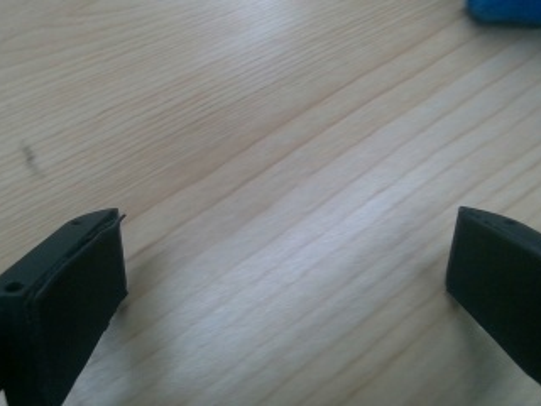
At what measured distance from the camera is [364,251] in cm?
10.8

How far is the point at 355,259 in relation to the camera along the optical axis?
10.7 cm

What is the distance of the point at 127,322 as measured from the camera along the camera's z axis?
9.7 centimetres

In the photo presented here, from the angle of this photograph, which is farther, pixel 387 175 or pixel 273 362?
pixel 387 175

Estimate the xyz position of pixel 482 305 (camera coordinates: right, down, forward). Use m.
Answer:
(0.045, 0.022, 0.080)

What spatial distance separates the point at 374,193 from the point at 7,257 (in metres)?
0.113

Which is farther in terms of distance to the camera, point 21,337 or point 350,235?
point 350,235

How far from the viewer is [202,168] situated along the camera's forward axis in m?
0.119

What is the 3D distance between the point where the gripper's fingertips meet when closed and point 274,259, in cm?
1.2

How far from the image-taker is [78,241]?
6.9 cm

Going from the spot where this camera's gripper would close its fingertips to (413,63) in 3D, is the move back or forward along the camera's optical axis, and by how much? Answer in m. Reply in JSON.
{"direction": "forward", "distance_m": 0.028}

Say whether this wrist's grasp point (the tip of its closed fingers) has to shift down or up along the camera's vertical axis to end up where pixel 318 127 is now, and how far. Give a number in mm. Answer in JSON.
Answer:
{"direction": "up", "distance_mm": 33}

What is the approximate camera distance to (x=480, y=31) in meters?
0.150

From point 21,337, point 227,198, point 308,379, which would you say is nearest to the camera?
point 21,337

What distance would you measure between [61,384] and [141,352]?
0.034 metres

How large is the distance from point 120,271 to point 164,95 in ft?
0.244

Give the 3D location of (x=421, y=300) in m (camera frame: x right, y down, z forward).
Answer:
(0.041, 0.026, 0.102)

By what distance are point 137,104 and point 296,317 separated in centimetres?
9.3

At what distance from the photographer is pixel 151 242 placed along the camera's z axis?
0.352 ft

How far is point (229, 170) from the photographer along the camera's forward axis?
11.9 centimetres

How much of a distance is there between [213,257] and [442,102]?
9.7 centimetres

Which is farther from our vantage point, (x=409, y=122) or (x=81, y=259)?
(x=409, y=122)

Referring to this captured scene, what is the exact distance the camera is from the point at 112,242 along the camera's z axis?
0.260 ft

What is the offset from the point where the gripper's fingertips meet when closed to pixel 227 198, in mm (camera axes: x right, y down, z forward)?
(-15, -9, 1)

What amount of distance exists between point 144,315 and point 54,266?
0.042 m

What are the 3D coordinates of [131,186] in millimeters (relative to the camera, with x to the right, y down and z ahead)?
(-45, -5, 116)

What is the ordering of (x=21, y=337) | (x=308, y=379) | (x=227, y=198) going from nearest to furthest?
(x=21, y=337) → (x=308, y=379) → (x=227, y=198)
